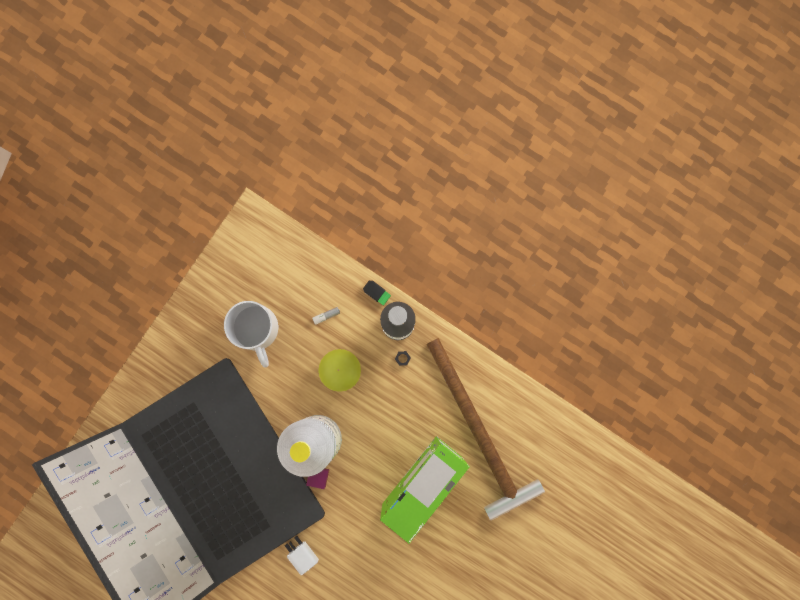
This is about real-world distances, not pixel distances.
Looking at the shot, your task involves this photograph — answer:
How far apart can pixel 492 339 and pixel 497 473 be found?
2.581 feet

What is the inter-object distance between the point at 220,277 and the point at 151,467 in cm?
36.4

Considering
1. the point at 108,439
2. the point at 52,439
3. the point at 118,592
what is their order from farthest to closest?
the point at 52,439 → the point at 108,439 → the point at 118,592

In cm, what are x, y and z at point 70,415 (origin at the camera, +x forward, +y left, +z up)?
(244.1, 84.4, -29.6)

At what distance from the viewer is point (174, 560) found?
1648 mm

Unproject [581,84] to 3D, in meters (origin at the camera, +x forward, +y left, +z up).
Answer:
(2.514, -0.479, 0.569)

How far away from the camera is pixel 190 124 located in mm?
2505

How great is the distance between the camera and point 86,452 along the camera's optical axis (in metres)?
1.63

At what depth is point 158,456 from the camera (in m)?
1.72

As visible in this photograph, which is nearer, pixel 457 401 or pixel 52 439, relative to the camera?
pixel 457 401

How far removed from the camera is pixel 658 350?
8.056 ft

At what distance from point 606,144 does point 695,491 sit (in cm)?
108.4

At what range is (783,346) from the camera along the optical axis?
96.71 inches

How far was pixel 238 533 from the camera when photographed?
1.70m

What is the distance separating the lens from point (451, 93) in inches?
98.90

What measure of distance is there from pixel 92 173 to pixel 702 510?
1.71 m

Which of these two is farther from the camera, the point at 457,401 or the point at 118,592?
the point at 457,401

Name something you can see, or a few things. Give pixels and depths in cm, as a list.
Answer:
- hammer (483, 440): 170.5 cm
- laptop (180, 491): 171.0 cm
